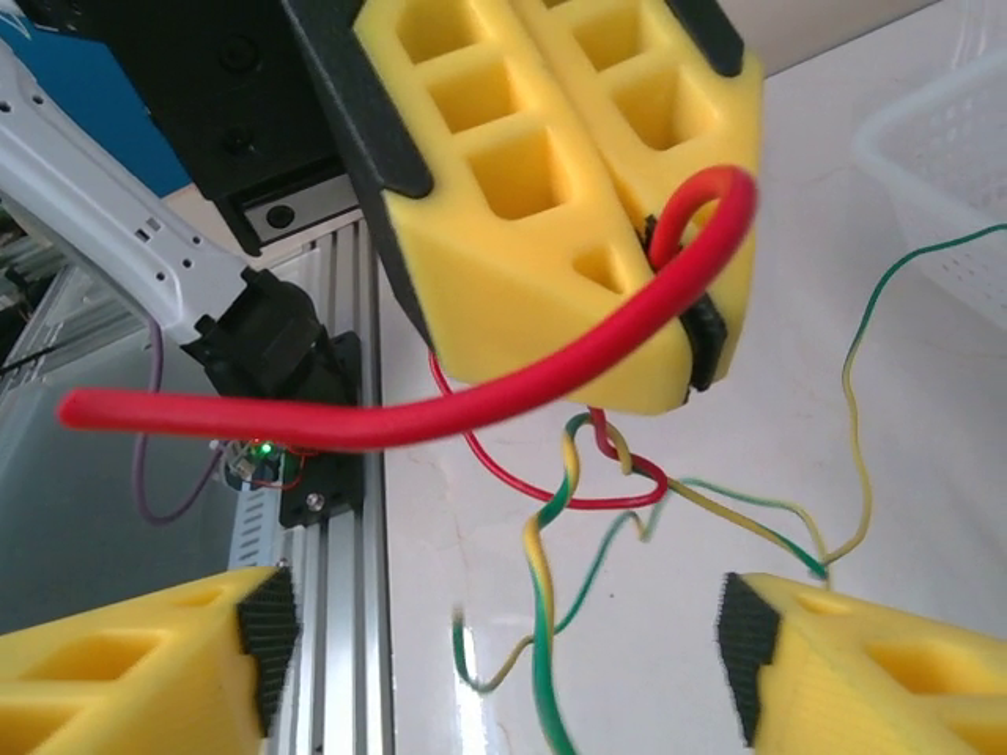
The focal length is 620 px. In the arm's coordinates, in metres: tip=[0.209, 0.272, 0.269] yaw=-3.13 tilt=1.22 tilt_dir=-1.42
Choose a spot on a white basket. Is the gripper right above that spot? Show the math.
White basket: at (935, 145)
Going straight down, the gripper lands: below the picture
Offset right in the picture ≈ 0.213 m
Offset up in the picture ≈ 0.318 m
Picture right, in the arm's axes = (cos(yaw), sin(yaw)) = (cos(-3.13), sin(-3.13)) = (-1.000, -0.012)
Picture up, in the arm's axes = (-sin(yaw), cos(yaw)) = (0.012, -1.000)
Move = offset right * picture right + offset up * picture up = 0.213 * (-1.000, -0.012) + 0.318 * (0.012, -1.000) = (-0.209, -0.321) m
Goal = tip + move = (0.209, 0.272) + (-0.209, -0.321) = (0.000, -0.049) m
Length of the move = sqrt((-0.209)^2 + (-0.321)^2) = 0.383 m
Lined up (within 0.02 m)? 0.383 >= 0.02, so no
